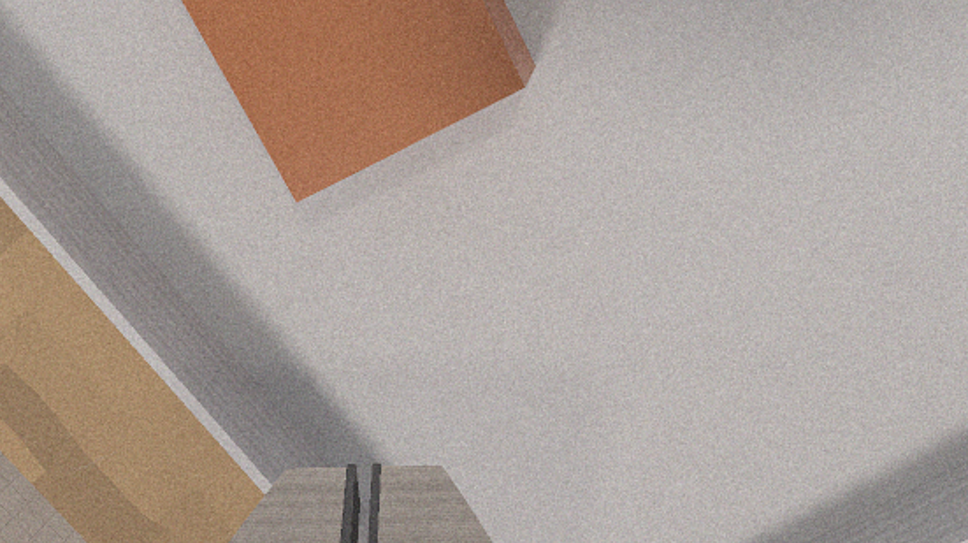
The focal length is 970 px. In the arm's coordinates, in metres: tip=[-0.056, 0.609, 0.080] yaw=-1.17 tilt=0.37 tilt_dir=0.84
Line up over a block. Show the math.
Block: pixel (338, 7)
Where the gripper would land: (460, 265)
Offset right in the picture ≈ -0.016 m
Offset up in the picture ≈ 0.055 m
Picture right, in the arm's axes = (cos(yaw), sin(yaw)) = (cos(-1.17), sin(-1.17)) = (0.390, -0.921)
Picture up, in the arm's axes = (-sin(yaw), cos(yaw)) = (0.921, 0.390)
Move = offset right × picture right + offset up × picture up = -0.016 × (0.390, -0.921) + 0.055 × (0.921, 0.390) = (0.044, 0.036) m
New position = tip + move = (-0.056, 0.609) + (0.044, 0.036) = (-0.012, 0.645) m
Length of the move = √(0.044² + 0.036²) = 0.057 m
Lined up before the move (within 0.02 m)? 0.057 ≥ 0.02, so no
